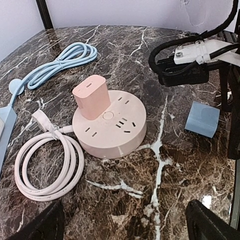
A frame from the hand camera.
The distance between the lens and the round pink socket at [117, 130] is 21.0 cm.
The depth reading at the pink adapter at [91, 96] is 19.8 cm.
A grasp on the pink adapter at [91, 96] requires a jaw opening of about 4.3 cm.
